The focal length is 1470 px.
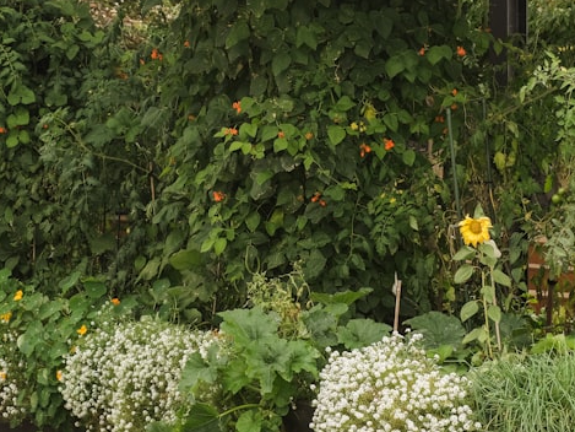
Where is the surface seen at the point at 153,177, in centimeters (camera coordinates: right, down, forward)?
(-64, -18, 699)

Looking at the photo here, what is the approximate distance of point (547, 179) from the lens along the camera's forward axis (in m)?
5.94

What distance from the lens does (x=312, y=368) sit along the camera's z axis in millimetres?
4919

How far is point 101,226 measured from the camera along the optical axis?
724 centimetres

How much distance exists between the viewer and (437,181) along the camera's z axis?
5822 mm

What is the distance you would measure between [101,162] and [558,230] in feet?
9.20

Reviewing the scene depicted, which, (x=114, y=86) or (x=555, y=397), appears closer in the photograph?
(x=555, y=397)

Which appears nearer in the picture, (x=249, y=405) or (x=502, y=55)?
(x=249, y=405)

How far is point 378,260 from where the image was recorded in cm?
580

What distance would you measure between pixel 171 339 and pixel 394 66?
1.37 m

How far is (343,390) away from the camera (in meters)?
4.64

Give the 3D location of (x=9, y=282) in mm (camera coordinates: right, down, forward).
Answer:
(-1402, 336, 7389)

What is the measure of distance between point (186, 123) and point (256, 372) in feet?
5.24

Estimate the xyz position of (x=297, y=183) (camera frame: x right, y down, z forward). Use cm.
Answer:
(4, -13, 574)

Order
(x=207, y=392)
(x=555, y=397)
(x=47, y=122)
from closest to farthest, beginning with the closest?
(x=555, y=397) → (x=207, y=392) → (x=47, y=122)

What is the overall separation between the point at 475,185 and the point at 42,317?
221 centimetres

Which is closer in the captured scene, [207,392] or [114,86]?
[207,392]

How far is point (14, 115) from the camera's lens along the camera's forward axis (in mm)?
7491

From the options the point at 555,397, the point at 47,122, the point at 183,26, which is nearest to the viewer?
the point at 555,397

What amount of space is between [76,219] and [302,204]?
176cm

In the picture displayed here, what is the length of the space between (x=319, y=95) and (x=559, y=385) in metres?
1.80

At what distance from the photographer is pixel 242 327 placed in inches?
199

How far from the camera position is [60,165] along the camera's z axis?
7.10 meters
